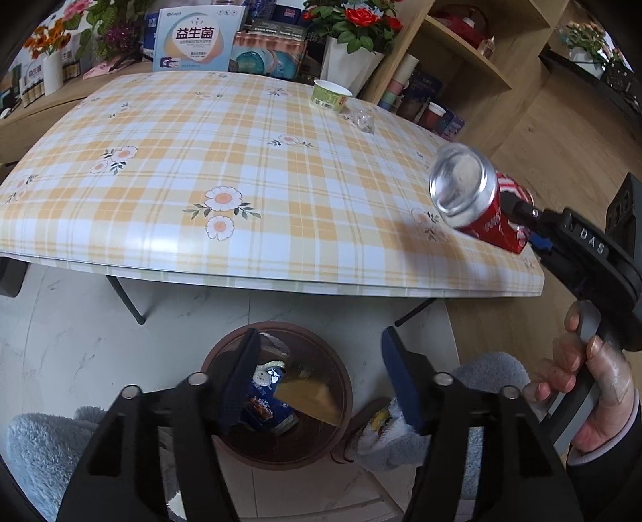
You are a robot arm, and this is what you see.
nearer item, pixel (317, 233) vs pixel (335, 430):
pixel (317, 233)
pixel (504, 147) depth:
66.5 centimetres
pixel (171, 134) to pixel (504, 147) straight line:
104.0 centimetres
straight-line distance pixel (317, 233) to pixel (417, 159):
35.9 centimetres
